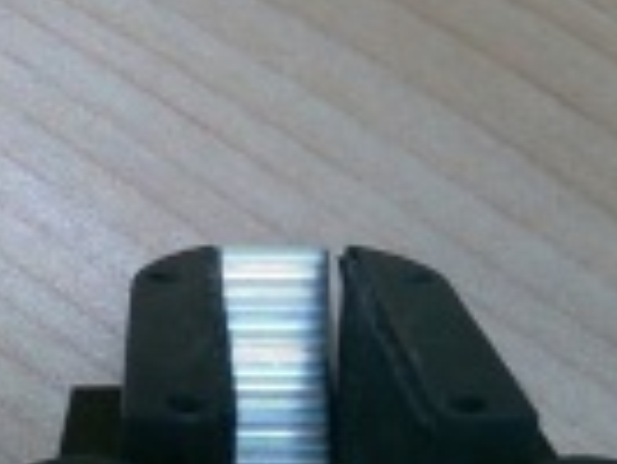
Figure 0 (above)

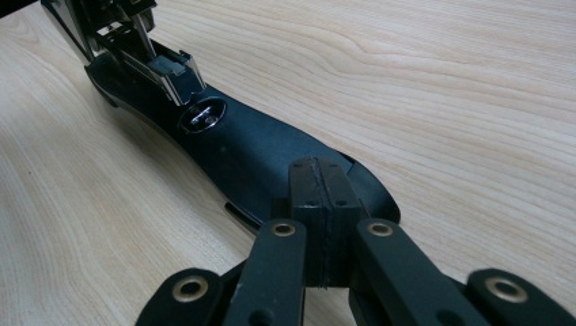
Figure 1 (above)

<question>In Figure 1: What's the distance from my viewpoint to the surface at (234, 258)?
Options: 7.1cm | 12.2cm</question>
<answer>12.2cm</answer>
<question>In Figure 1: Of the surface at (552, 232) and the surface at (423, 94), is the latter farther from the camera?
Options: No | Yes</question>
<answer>Yes</answer>
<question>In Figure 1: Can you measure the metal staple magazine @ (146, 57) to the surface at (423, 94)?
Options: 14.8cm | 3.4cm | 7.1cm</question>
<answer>14.8cm</answer>
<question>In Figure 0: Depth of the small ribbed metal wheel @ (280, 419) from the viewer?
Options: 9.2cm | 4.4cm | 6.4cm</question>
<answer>9.2cm</answer>
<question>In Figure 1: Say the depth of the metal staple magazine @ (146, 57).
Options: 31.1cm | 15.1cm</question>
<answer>15.1cm</answer>
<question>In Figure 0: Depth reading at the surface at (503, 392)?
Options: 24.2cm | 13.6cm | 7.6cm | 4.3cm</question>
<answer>7.6cm</answer>
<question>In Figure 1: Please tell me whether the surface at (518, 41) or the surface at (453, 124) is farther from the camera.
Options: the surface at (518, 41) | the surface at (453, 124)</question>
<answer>the surface at (518, 41)</answer>
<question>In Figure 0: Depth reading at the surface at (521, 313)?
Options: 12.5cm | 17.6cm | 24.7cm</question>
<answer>12.5cm</answer>
